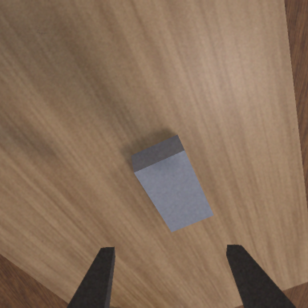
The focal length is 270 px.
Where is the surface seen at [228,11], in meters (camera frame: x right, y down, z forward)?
(0.034, -0.066, 0.127)

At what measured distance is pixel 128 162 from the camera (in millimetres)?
167

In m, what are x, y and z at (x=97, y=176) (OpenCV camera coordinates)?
(-0.035, 0.014, 0.169)

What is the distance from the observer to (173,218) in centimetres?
17.7

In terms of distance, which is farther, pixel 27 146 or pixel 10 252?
pixel 10 252

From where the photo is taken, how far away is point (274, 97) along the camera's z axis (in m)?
0.157

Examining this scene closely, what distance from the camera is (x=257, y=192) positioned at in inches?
7.92

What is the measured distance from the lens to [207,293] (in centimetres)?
27.3

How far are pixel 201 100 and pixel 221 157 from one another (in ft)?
0.146

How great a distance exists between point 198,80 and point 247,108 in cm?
3.6

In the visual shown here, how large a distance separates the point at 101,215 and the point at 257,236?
134 mm

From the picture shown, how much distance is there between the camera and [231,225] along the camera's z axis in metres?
0.218

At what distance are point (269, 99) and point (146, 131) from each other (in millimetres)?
72

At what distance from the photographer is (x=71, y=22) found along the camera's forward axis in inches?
4.68

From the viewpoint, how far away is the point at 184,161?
0.498ft
